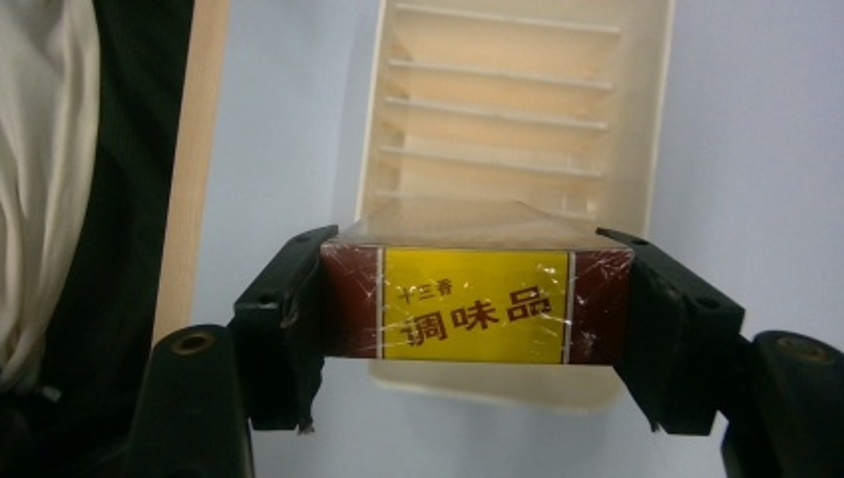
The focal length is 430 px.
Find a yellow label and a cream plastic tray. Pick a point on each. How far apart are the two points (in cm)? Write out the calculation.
Yellow label: at (472, 303), depth ≈ 8.2 cm
Cream plastic tray: at (564, 88), depth ≈ 24.5 cm
Offset in the image plane ≈ 12.1 cm
Depth offset = 24.5 - 8.2 = 16.3 cm
Distance = √(offset in the image plane² + depth offset²) = √(12.1² + 16.3²) = 20.3 cm
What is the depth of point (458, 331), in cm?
8.3
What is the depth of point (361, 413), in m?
0.30
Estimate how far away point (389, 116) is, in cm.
26.8
